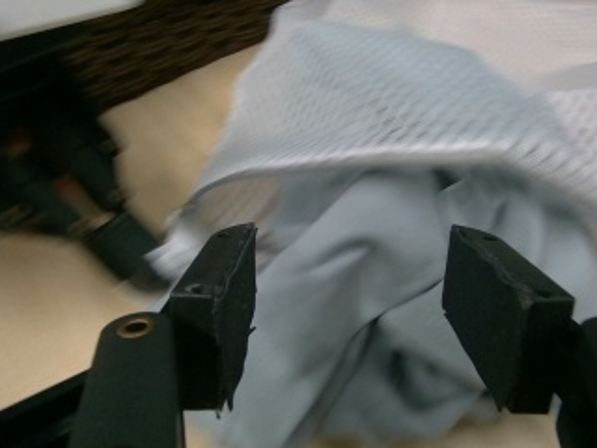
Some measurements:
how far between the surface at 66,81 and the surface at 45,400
Estimated: 154 mm.
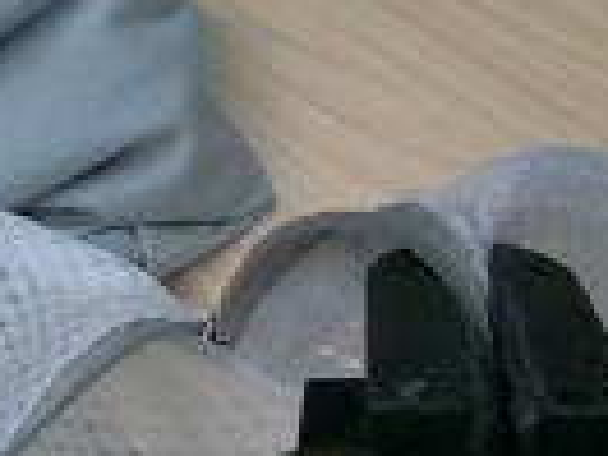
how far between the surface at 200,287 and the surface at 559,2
Estimated: 163 mm.
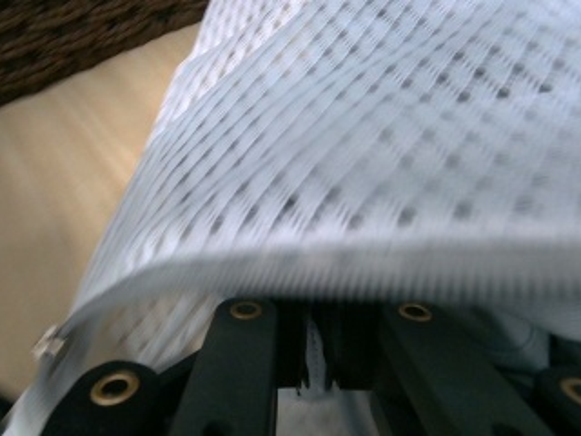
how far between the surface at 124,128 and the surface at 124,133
Estimated: 4 mm.
